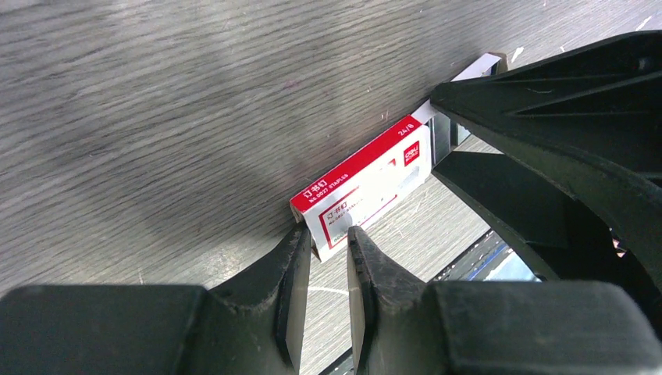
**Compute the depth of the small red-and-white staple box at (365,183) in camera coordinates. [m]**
Estimated at 0.143 m.

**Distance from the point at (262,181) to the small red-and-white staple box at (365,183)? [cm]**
approx 4.4 cm

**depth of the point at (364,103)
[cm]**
It's 13.4 cm away.

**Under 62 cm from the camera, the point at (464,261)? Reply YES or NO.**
YES.

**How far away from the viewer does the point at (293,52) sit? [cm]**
10.3 cm.

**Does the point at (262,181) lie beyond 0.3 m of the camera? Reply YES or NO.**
NO.

